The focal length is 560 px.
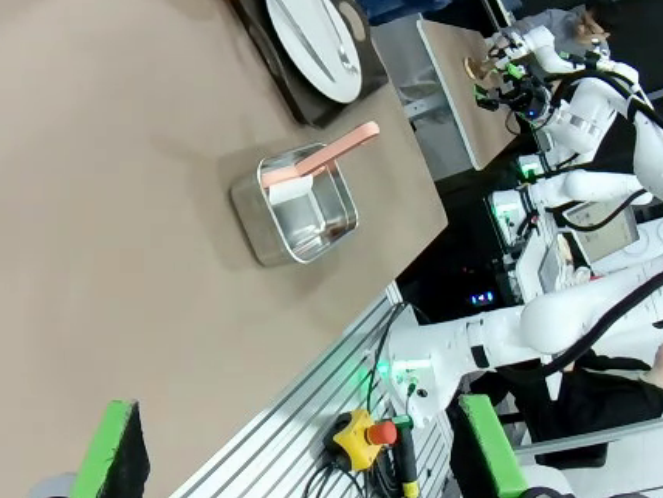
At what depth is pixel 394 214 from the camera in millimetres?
990

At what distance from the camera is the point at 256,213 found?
2.017ft

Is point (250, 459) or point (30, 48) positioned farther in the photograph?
point (250, 459)

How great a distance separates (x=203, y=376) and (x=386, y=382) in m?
0.626

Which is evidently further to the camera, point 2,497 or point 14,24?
point 14,24

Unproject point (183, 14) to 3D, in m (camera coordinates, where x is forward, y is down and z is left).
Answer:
(0.651, -0.297, 0.183)

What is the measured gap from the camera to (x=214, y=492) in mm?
676

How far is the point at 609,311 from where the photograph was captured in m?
0.889

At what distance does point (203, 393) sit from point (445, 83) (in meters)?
1.752

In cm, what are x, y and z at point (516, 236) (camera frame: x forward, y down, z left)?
(219.2, -5.1, -74.9)

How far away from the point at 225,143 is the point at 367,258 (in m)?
0.314

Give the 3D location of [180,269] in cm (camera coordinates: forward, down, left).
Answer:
(54.4, 2.0, 15.0)

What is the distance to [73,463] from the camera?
0.388 m

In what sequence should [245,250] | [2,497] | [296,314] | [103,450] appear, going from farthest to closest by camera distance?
[296,314] > [245,250] > [2,497] > [103,450]

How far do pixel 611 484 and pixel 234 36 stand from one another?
2.966m

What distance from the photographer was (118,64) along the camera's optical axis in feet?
1.769

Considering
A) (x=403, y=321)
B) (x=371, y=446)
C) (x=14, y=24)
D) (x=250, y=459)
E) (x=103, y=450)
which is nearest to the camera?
(x=103, y=450)

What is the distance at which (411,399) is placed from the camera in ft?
3.681

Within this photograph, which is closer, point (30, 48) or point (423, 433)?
point (30, 48)

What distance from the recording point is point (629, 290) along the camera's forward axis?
0.890 meters

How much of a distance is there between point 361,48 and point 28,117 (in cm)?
76.6

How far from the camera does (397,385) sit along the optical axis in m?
1.101

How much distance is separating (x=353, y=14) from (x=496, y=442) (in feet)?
3.646
